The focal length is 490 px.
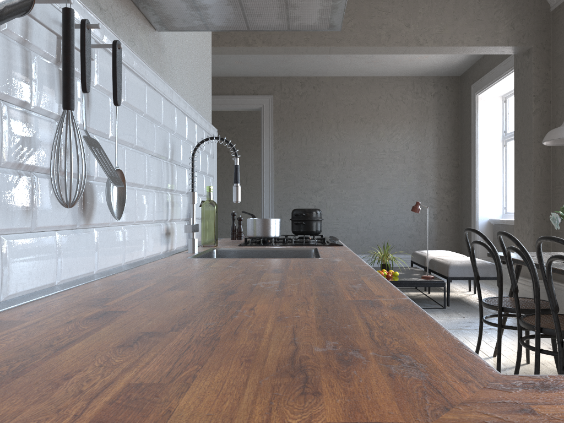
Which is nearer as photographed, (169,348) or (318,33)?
(169,348)

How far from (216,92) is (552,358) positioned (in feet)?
21.5

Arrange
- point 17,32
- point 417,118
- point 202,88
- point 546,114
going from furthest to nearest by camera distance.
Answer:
point 417,118 → point 546,114 → point 202,88 → point 17,32

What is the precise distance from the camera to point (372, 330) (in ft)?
2.18

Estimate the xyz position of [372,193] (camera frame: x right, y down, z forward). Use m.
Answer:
(1.17, -0.30, 8.23)

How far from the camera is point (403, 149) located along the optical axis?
823 centimetres

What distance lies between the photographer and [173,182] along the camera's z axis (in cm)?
197

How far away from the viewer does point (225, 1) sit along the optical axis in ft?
5.30

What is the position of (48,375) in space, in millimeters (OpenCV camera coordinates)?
(-253, 163, 484)

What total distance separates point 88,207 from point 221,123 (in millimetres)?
9667

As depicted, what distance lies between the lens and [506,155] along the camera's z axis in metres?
7.30

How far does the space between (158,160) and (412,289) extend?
16.8 ft

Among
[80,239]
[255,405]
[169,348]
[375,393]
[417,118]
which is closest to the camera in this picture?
[255,405]

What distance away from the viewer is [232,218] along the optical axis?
279cm

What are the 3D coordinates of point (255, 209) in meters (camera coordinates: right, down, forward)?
(-1.04, -0.05, 10.59)

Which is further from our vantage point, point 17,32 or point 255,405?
point 17,32

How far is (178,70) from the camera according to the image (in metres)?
2.22

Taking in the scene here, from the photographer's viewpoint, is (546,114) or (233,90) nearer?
(546,114)

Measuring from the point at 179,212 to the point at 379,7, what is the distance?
4030 mm

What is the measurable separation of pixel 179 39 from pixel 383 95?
6404mm

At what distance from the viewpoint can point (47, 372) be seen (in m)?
0.49

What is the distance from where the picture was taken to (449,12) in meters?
5.19

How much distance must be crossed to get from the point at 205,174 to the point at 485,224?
5.77 meters
